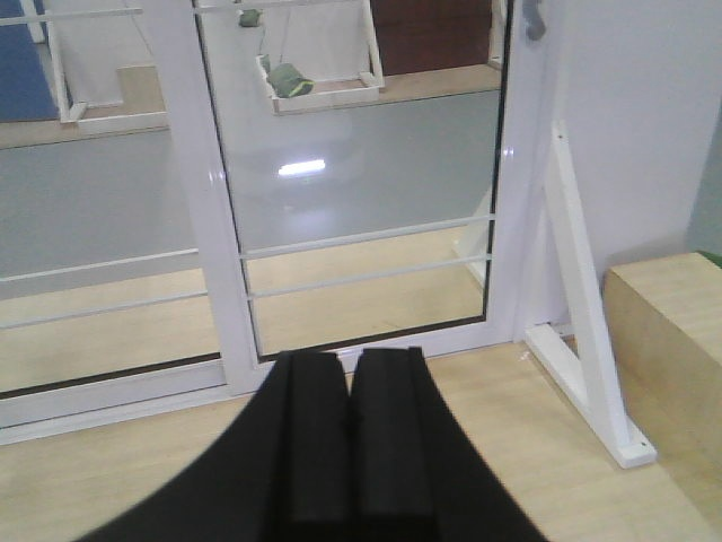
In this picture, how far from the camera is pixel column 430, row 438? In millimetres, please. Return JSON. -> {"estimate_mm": 91}
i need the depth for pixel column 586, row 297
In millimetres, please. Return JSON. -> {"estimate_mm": 1168}
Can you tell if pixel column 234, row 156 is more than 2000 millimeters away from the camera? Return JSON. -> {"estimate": false}
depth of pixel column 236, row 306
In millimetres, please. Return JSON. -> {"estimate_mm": 1228}
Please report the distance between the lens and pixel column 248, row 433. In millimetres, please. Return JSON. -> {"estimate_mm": 90}
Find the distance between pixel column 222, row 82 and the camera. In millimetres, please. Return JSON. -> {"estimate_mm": 1001}
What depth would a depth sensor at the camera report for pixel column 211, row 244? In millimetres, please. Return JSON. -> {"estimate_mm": 1144}
